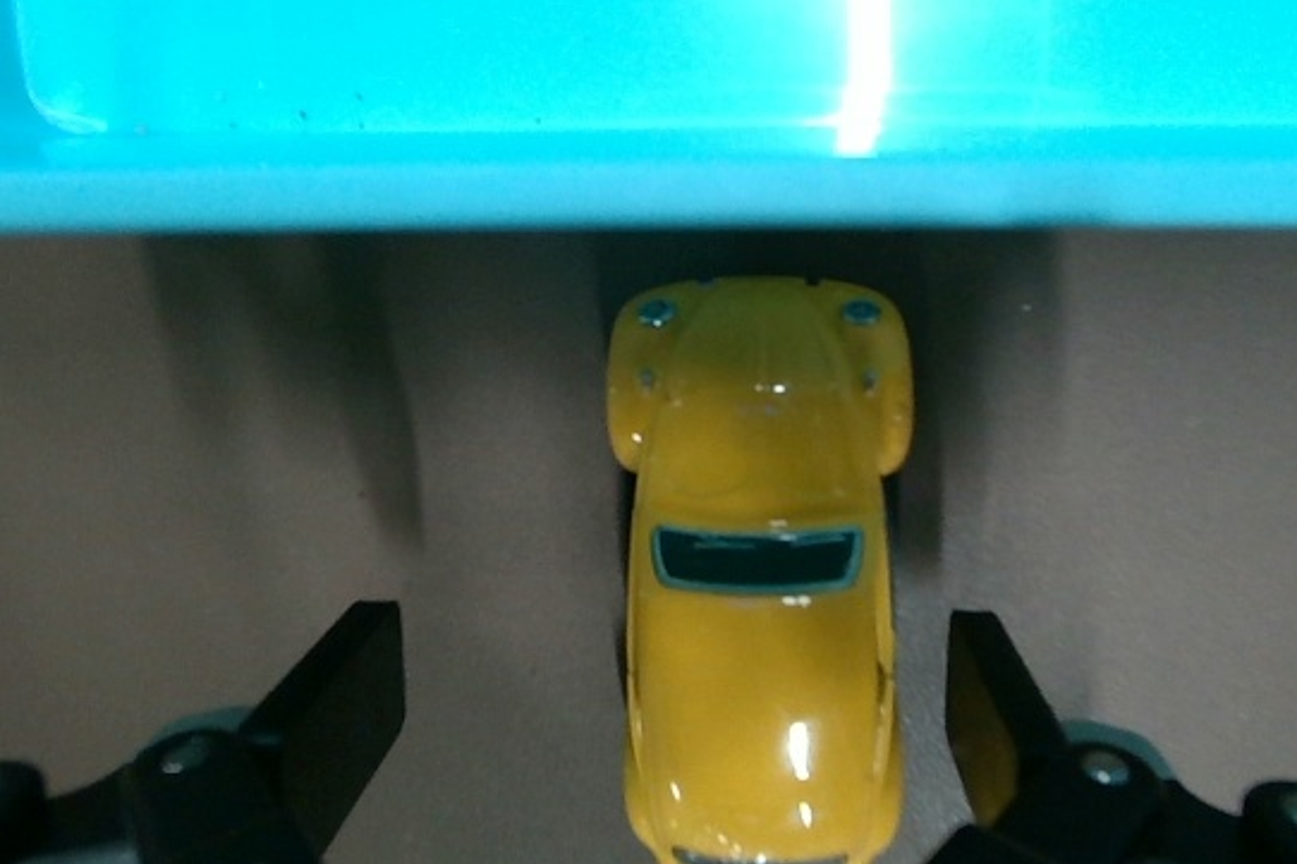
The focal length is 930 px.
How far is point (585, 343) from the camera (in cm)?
16.6
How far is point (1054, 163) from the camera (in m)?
0.144
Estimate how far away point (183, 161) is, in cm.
15.4
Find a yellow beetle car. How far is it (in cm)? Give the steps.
Location: (759, 589)
Opposite edges: (630, 576), (886, 576)
Apparent size = 886 − 630 = 256 px
True size ≈ 3.8 cm
Depth = focal length × true size ÷ apparent size = 930 × 3.8 ÷ 256 = 13.8 cm
